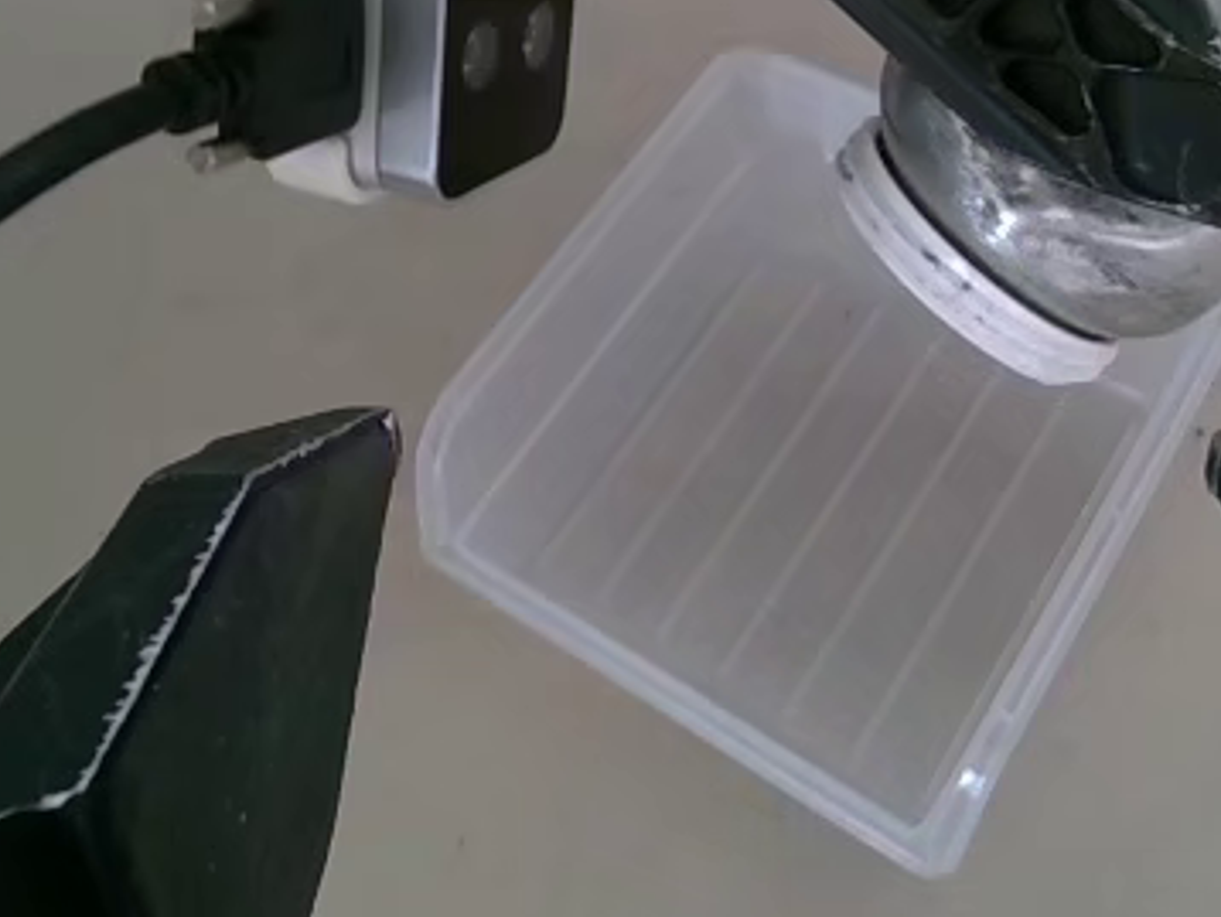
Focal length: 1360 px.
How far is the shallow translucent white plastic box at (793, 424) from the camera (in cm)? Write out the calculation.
Physical size: about 11.1 cm
Edges: (533, 286), (1099, 588)
Apparent size = sqrt((1099 - 533)^2 + (588 - 286)^2) = 642 px
Depth = focal length * physical size / apparent size = 1360 * 11.1 / 642 = 23.5 cm
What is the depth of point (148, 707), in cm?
6.2
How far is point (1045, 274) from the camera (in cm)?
15.0
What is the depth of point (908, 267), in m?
0.159
